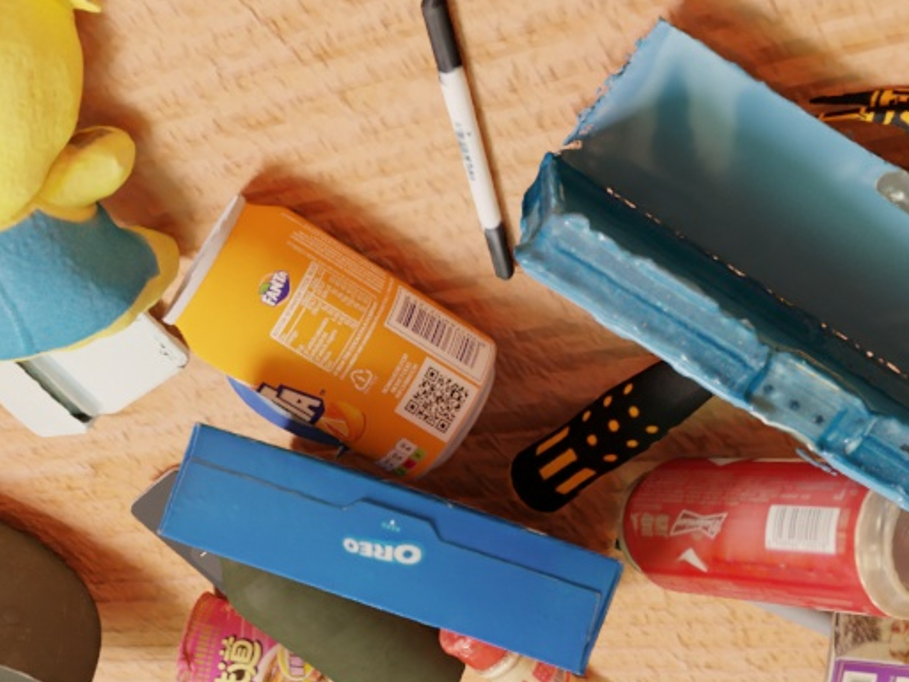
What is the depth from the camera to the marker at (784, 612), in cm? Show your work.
Edge pixels: (618, 549), (832, 627)
Actual size across the line of sight ~ 12.1 cm
Apparent size = sqrt((832 - 618)**2 + (627 - 549)**2) = 228 px
Focal length ~ 1630 px
Depth = focal length * actual size / apparent size = 1630 * 12.1 / 228 = 86.5 cm
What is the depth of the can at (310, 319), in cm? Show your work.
Edge pixels: (192, 260), (465, 436)
Actual size across the line of sight ~ 15.0 cm
Apparent size = sqrt((465 - 192)**2 + (436 - 260)**2) = 325 px
Depth = focal length * actual size / apparent size = 1630 * 15.0 / 325 = 75.2 cm
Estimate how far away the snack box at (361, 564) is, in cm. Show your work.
Edge pixels: (176, 476), (605, 620)
Actual size across the line of sight ~ 22.3 cm
Apparent size = sqrt((605 - 176)**2 + (620 - 476)**2) = 453 px
Depth = focal length * actual size / apparent size = 1630 * 22.3 / 453 = 80.2 cm
